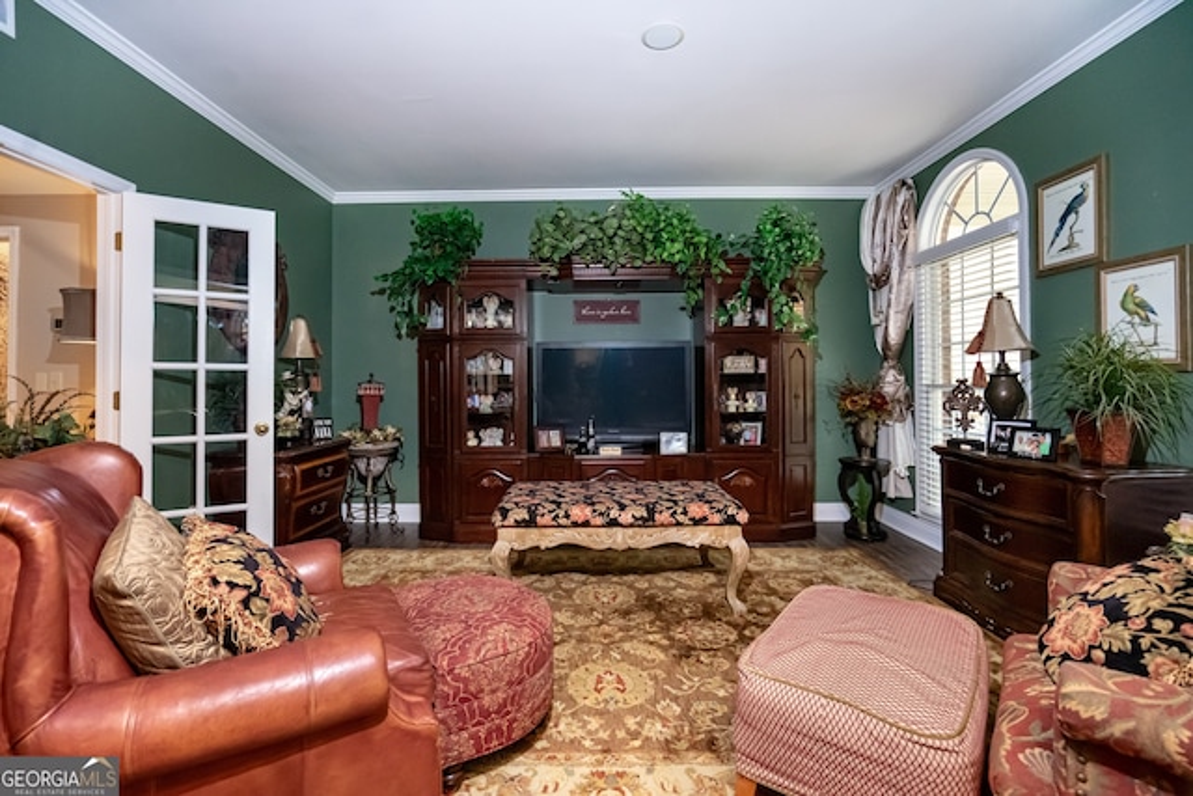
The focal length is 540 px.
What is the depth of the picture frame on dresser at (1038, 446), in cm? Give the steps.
Edge pixels: (1010, 444), (1058, 444)
Physical span ≈ 22.0 cm
Span in the image = 1058 - 1010 = 48 px
Distance from the camera = focal length · physical span / span in the image = 540 · 22.0 / 48 = 247.5 cm
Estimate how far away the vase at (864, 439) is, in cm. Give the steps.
Edge pixels: (864, 418), (864, 459)
Physical span ≈ 30.6 cm
Span in the image = 459 - 418 = 41 px
Distance from the camera = focal length · physical span / span in the image = 540 · 30.6 / 41 = 403.0 cm
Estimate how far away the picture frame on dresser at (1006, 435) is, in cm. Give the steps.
Edge pixels: (988, 426), (1034, 426)
Physical span ≈ 22.5 cm
Span in the image = 1034 - 988 = 46 px
Distance from the camera = focal length · physical span / span in the image = 540 · 22.5 / 46 = 264.1 cm
